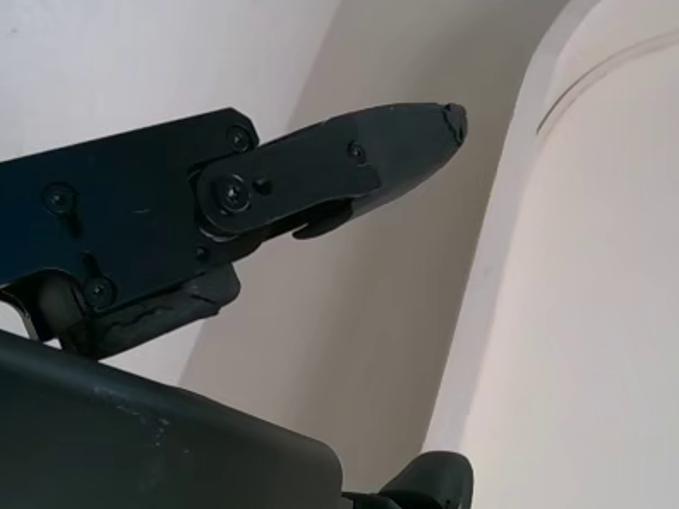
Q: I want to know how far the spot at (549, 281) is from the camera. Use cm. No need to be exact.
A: That's 84 centimeters.
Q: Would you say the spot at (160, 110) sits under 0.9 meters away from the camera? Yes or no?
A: yes
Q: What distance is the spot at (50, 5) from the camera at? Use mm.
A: 339 millimeters.
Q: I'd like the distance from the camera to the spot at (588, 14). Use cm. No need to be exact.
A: 84 centimeters, roughly.
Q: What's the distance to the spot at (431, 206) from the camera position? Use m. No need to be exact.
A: Somewhere near 0.88 meters.
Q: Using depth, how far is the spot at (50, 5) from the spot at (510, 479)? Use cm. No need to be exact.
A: Close to 64 centimeters.
